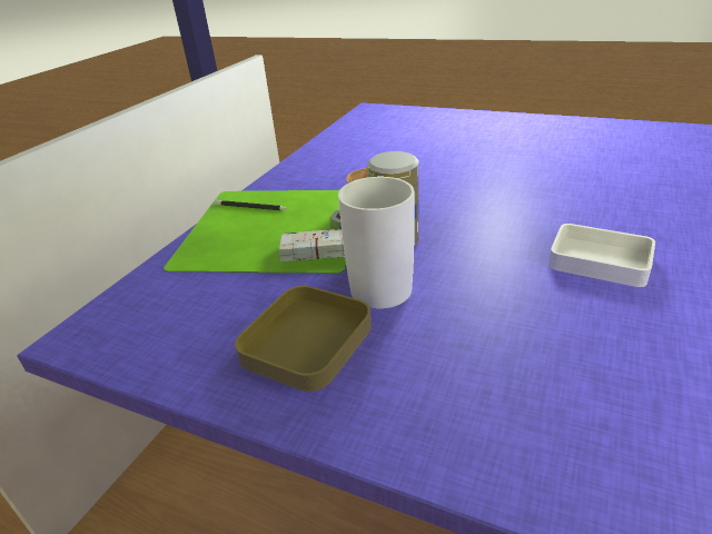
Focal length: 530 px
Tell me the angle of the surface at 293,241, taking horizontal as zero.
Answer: 0 deg
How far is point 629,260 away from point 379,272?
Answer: 32.3 cm
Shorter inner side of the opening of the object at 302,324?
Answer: 10.7 cm
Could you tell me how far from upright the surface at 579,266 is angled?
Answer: 0 deg
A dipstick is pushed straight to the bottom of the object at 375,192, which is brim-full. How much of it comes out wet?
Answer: 13.0 cm
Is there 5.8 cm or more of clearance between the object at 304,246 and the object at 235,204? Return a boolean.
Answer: True
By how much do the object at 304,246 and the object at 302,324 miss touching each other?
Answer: 8.8 cm
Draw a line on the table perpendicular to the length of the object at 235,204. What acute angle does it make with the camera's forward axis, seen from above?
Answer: 18 deg
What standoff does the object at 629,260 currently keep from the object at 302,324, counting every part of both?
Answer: 24.5 cm
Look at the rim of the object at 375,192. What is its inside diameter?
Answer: 7.7 cm
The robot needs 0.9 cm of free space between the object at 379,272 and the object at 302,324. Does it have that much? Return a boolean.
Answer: True
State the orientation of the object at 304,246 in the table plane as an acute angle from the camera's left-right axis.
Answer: 2 deg
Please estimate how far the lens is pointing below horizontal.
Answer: 34 deg
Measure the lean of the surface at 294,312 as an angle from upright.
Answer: 90 deg
